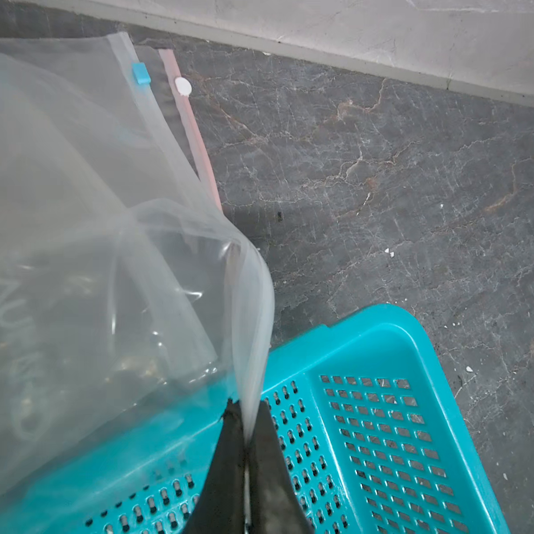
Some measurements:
the blue slider at column 140, row 74 axial distance ahead of gripper ... 230 mm
wrist-cam end effector alignment to the blue slider at column 140, row 74 ... left 92 mm; up 102 mm
